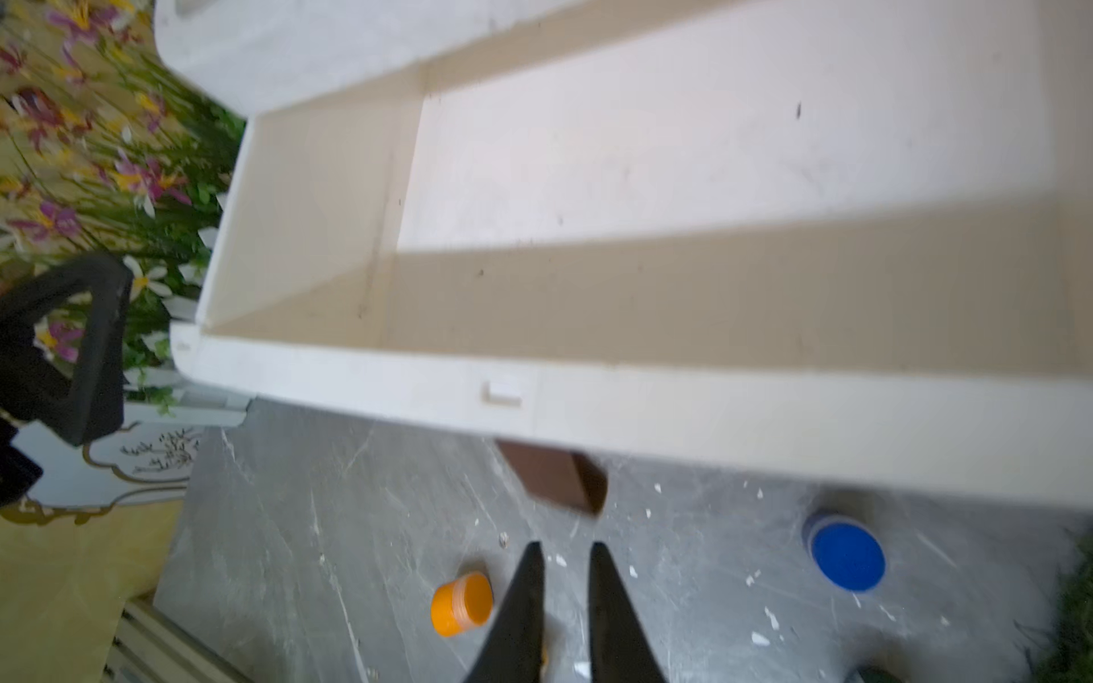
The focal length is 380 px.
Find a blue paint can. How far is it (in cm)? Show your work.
Position in the image: (844, 546)
Edge pixels: (822, 572), (866, 527)
Size in pixels = √((866 − 822)² + (572 − 527)²) = 63 px
Physical size ≈ 3.2 cm
Distance = focal length × physical size / size in pixels = 380 × 3.2 / 63 = 19.3 cm
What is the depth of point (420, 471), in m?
0.346
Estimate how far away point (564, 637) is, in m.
0.269
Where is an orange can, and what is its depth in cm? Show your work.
Position in the image: (461, 610)
Edge pixels: (430, 614), (492, 593)
Size in pixels = √((492 − 430)² + (614 − 593)²) = 65 px
Physical size ≈ 4.7 cm
Distance = focal length × physical size / size in pixels = 380 × 4.7 / 65 = 27.5 cm
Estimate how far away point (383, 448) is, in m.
0.368
